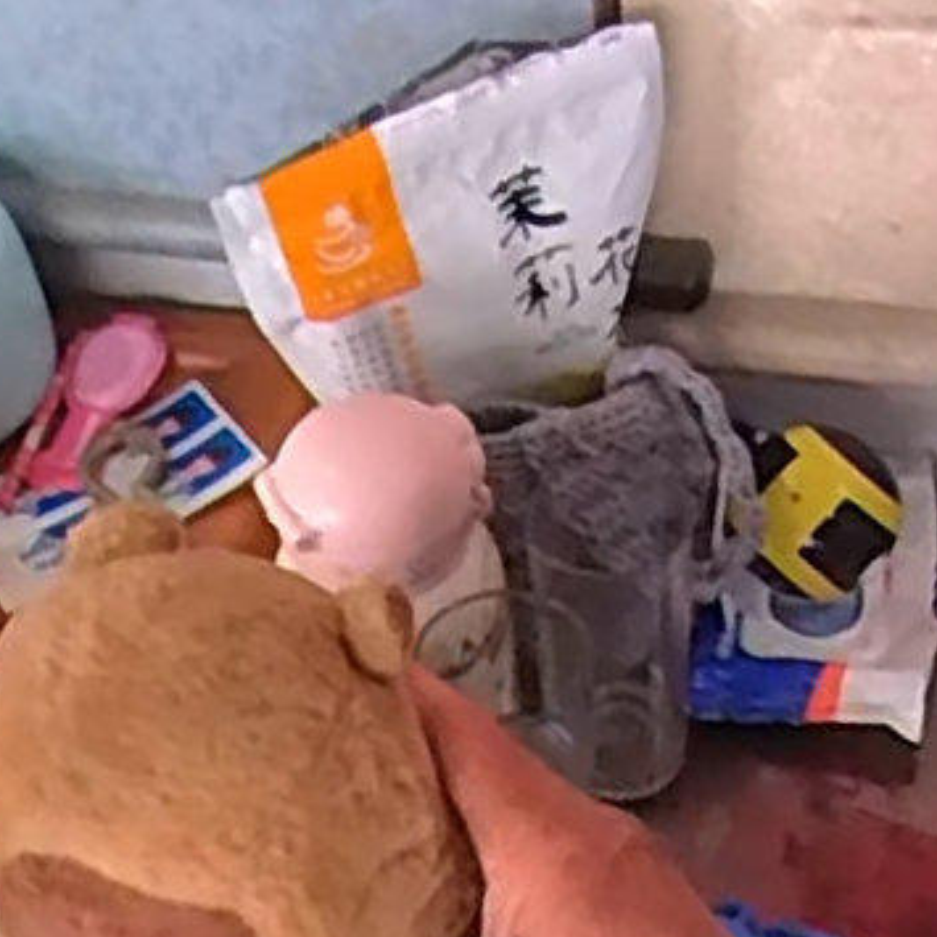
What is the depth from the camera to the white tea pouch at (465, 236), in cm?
62.0
